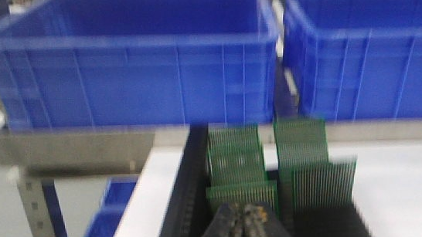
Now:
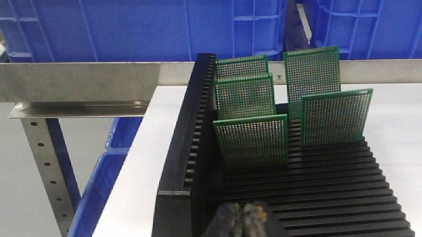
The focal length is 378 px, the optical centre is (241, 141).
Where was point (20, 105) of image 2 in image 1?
[16, 167]
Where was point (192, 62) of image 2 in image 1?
[186, 128]
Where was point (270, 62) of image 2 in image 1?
[260, 129]
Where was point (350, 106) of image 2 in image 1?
[336, 174]
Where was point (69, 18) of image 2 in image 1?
[69, 88]
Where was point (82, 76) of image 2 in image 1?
[79, 141]
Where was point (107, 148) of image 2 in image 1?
[101, 206]
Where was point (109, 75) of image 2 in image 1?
[105, 139]
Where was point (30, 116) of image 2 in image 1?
[25, 177]
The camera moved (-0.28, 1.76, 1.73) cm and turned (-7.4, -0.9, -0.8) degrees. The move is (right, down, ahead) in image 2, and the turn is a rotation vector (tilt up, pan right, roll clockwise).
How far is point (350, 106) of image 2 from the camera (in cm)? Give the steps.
Same point in image 1: (336, 174)
Lens distortion: small
Without the rotation = (336, 174) rotated by (7.4, 0.9, 0.8) degrees = (342, 126)
Disparity in y = 126 - 106 = 20 px
Pixels from centre = 126 - 141 = -15 px
Depth = (focal length * move down - pixels from centre * move ahead) / disparity = (378 * 1.76 - (-15) * 1.73) / 20 = (665.28 - (-25.95)) / 20 = 691.23 / 20 = 34.6 cm
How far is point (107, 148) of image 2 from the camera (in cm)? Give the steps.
Same point in image 1: (101, 206)
Lens distortion: small
Without the rotation = (101, 206) rotated by (7.4, 0.9, 0.8) degrees = (109, 154)
Disparity in y = 154 - 148 = 6 px, too small to triangulate
Depth ≈ 102.9 cm
